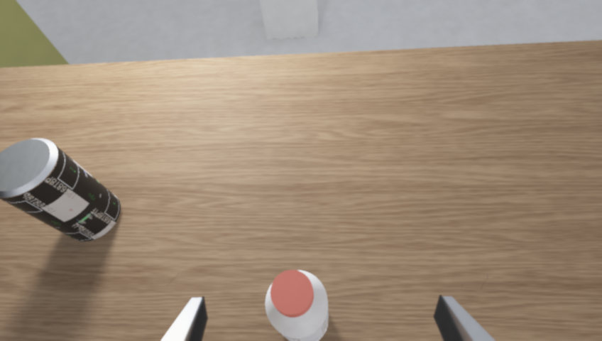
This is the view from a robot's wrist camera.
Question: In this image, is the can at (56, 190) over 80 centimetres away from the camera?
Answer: No.

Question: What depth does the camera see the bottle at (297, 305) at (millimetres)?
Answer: About 227 millimetres.

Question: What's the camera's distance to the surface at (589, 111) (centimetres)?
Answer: About 44.2 centimetres.

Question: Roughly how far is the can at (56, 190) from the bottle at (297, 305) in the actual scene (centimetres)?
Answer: About 26.0 centimetres.

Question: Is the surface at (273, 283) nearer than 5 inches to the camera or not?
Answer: No.

